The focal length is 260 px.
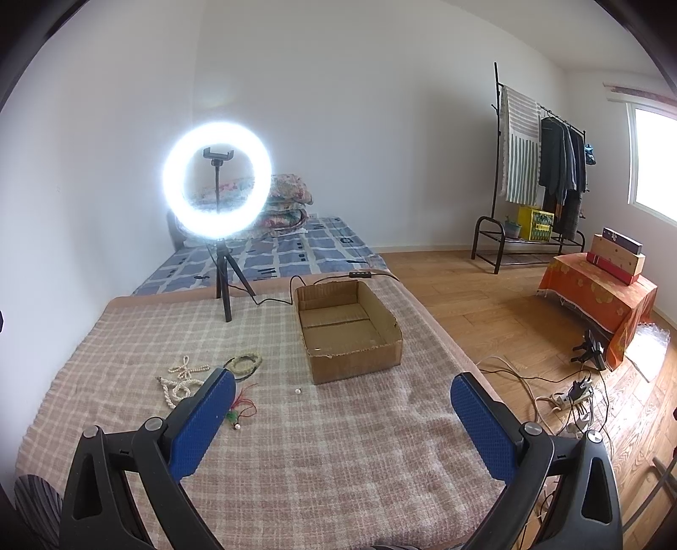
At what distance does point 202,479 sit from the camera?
0.814 feet

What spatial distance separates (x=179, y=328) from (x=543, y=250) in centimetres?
304.2

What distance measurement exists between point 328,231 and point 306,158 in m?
0.63

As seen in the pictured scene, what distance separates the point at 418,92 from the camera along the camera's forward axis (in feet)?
4.81

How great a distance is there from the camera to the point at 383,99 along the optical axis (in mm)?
1473

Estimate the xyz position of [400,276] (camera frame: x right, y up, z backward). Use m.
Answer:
(0.388, 0.118, -1.645)

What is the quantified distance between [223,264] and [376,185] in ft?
4.91

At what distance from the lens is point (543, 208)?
177.4 centimetres

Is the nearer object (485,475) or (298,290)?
(485,475)

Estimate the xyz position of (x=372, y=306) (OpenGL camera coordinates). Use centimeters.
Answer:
(7.1, -2.6, -58.4)

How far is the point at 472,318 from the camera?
118.5 centimetres

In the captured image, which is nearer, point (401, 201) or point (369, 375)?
point (369, 375)

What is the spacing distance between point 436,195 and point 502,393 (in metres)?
1.63

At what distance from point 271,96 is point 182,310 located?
155.3 cm

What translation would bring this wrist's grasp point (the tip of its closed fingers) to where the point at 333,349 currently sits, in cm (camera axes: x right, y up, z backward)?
(-1.5, -7.0, -37.2)

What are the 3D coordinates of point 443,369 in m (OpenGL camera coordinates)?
(0.189, -0.137, -0.440)

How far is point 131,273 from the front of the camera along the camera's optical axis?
789 millimetres

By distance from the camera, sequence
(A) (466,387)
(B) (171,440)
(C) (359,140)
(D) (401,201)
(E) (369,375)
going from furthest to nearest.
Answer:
(D) (401,201) > (C) (359,140) > (E) (369,375) > (A) (466,387) > (B) (171,440)

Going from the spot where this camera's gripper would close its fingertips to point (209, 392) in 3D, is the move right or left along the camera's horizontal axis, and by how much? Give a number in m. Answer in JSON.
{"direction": "left", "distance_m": 0.051}

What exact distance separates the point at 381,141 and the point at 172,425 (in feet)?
6.47

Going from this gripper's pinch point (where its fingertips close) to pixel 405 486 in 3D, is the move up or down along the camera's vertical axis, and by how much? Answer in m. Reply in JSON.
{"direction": "down", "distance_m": 0.206}

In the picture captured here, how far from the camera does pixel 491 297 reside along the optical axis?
1.36 m

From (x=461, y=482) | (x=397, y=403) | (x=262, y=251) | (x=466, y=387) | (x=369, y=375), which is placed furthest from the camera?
(x=262, y=251)

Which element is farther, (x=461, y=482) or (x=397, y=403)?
(x=397, y=403)

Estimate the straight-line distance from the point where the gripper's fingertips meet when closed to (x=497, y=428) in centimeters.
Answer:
8.2

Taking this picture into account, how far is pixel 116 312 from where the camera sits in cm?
60.4

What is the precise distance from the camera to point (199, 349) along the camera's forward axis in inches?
19.53
